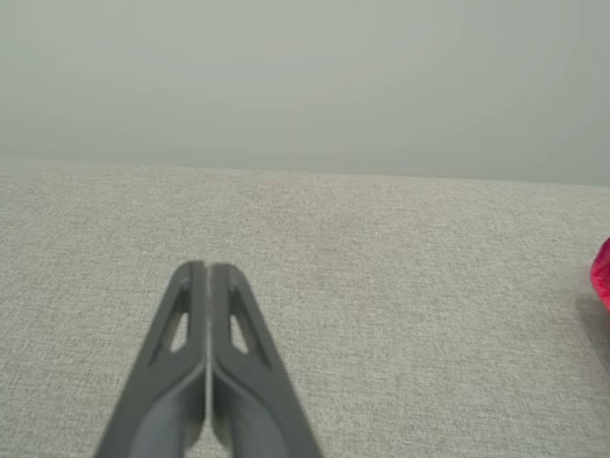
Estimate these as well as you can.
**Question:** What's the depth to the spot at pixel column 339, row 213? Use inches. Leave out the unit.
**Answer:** 16.6

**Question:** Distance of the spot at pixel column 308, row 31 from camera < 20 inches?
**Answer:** No.

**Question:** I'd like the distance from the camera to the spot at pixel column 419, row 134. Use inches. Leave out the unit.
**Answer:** 28.1

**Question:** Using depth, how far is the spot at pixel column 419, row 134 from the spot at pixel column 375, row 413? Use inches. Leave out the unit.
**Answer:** 19.7

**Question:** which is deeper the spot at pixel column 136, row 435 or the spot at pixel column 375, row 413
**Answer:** spot at pixel column 375, row 413

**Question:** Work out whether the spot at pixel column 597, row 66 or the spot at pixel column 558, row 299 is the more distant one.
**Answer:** spot at pixel column 597, row 66

